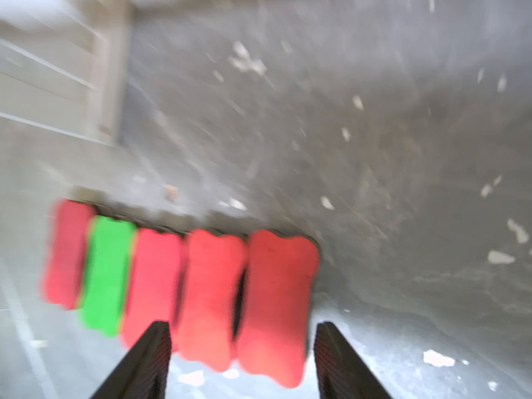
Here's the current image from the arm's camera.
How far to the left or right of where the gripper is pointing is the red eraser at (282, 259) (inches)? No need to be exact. Close to 1 in to the right.
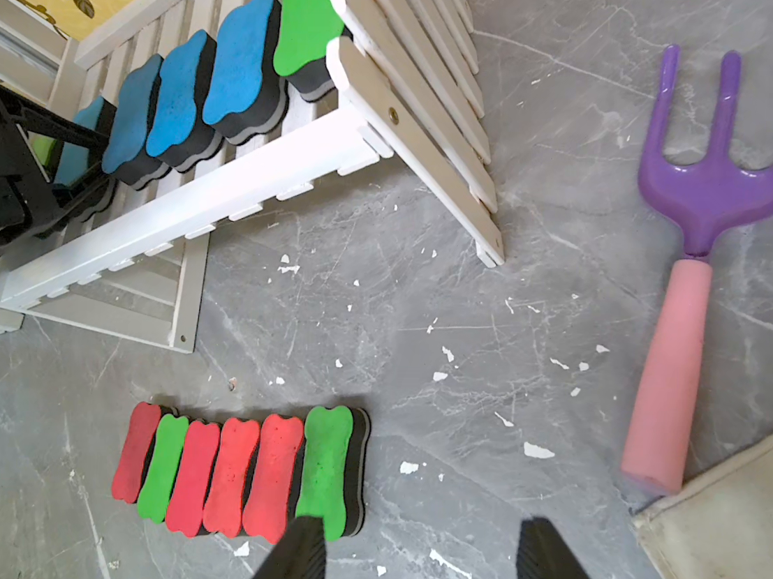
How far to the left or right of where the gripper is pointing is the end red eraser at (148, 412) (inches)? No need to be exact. Close to 8 in to the left.
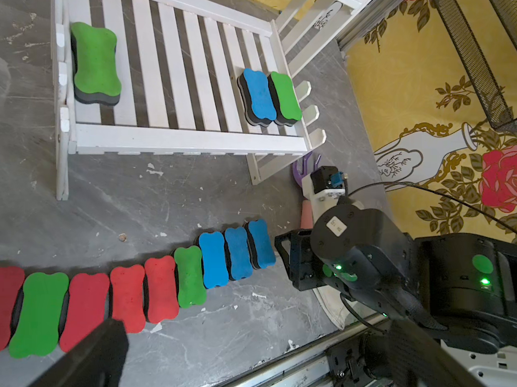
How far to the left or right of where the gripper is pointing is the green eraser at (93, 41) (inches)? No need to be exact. Close to 6 in to the left.
